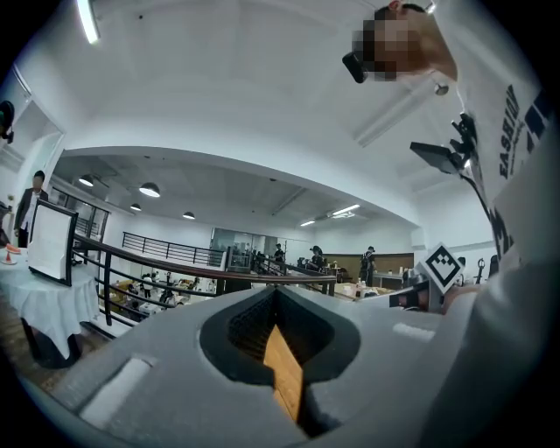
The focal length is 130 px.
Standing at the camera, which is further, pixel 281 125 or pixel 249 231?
pixel 249 231

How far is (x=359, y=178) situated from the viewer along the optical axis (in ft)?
6.547

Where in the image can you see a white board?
[52,241]

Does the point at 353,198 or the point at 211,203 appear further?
the point at 211,203

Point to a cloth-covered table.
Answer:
(36, 306)

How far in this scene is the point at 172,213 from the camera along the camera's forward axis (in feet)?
16.732

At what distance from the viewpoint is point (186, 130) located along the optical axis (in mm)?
1242

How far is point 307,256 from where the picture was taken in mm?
6165

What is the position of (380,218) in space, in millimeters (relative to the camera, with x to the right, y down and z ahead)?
(3953, -154, 4320)

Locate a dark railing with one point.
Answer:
[129, 256]

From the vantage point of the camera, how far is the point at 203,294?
3.504ft

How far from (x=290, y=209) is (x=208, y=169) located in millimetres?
3898

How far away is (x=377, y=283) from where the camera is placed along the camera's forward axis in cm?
394.6

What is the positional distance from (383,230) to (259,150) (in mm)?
5048

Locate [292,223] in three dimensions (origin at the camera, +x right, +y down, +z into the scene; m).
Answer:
(0.753, 0.059, 6.264)

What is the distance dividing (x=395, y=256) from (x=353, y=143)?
12.866 feet

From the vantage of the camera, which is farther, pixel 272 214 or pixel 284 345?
pixel 272 214

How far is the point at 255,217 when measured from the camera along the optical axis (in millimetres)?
6414

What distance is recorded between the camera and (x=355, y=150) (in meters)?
2.195

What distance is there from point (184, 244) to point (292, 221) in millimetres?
5223

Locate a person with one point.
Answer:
(33,196)
